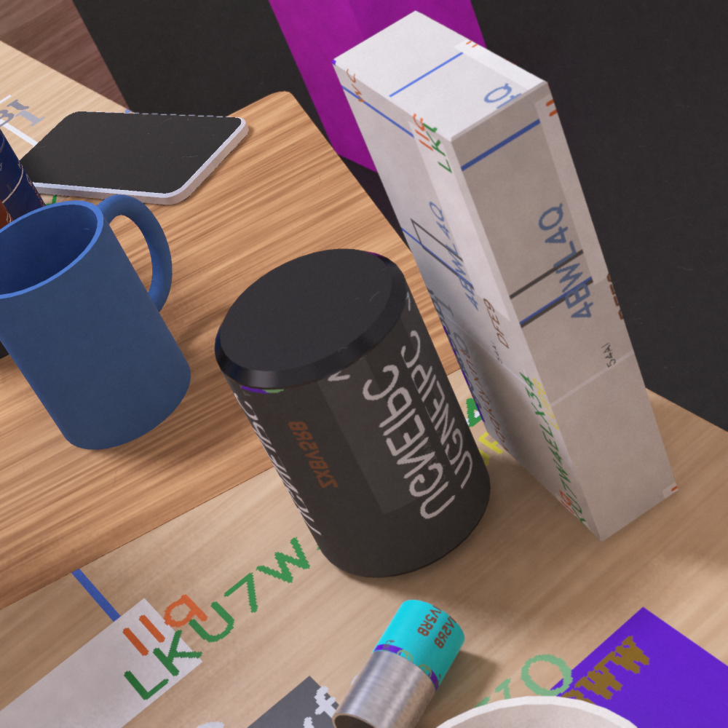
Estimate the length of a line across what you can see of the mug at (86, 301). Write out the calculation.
Real size ≈ 11.6 cm
Endpoints: (69, 201), (111, 447)
Apparent size = sqrt((111 - 69)^2 + (447 - 201)^2) = 250 px
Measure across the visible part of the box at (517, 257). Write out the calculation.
Real size ≈ 20.1 cm
Endpoints: (414, 11), (629, 523)
Apparent size = sqrt((629 - 414)^2 + (523 - 11)^2) = 555 px
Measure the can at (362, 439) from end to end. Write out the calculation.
Real size ≈ 12.6 cm
Endpoints: (286, 262), (418, 569)
Apparent size = sqrt((418 - 286)^2 + (569 - 262)^2) = 334 px
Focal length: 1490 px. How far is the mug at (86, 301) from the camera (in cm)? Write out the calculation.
Distance from the camera = focal length * real size / apparent size = 1490 * 11.6 / 250 = 69.1 cm
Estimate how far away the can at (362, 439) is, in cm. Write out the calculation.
Distance from the camera = focal length * real size / apparent size = 1490 * 12.6 / 334 = 56.2 cm
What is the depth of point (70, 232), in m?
0.701
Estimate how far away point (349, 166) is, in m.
2.650
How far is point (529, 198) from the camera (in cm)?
46.2
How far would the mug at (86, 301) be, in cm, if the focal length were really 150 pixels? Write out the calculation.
Distance from the camera = focal length * real size / apparent size = 150 * 11.6 / 250 = 7.0 cm
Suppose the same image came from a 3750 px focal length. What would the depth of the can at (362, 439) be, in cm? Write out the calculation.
Distance from the camera = focal length * real size / apparent size = 3750 * 12.6 / 334 = 141.5 cm
